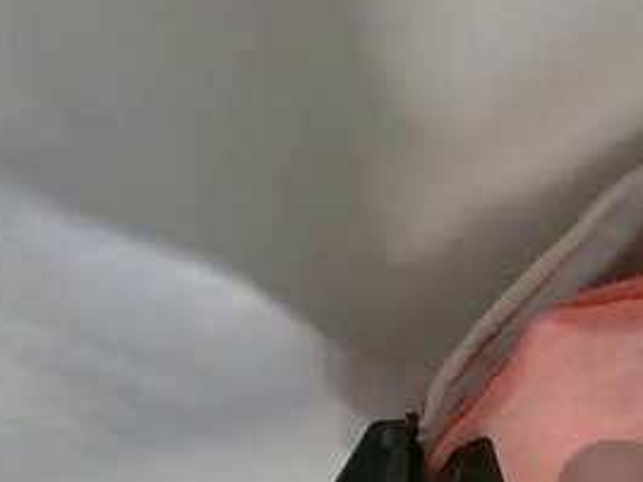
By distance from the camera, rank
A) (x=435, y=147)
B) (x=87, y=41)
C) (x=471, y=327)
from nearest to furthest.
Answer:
(x=87, y=41)
(x=435, y=147)
(x=471, y=327)

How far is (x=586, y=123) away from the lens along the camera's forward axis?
0.129 m

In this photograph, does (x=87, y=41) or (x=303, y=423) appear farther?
(x=303, y=423)

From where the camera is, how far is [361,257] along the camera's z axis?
0.136 meters

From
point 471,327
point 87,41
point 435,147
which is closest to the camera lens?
point 87,41

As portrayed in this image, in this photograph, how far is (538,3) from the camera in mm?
114

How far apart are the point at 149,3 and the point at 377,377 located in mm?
76

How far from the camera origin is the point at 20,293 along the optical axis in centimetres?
12.5

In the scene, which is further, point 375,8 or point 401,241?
point 401,241

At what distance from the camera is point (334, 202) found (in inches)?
5.02

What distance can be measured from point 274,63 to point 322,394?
0.064 metres

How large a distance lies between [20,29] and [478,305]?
79 mm

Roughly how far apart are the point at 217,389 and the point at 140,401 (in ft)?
0.037

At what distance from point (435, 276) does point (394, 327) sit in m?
0.011

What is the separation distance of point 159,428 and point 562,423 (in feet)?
0.236

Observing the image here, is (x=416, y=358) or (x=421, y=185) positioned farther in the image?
(x=416, y=358)

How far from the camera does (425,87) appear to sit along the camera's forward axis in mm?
119

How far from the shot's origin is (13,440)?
0.144 m

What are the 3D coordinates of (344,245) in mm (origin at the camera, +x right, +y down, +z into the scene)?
(3, 1, 134)

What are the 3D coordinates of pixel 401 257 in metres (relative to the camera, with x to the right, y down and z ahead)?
(0.012, 0.003, 0.138)

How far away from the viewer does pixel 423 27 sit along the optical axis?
113 millimetres

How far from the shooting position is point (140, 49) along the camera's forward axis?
106mm

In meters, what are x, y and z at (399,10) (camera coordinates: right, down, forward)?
(0.009, -0.026, 0.110)
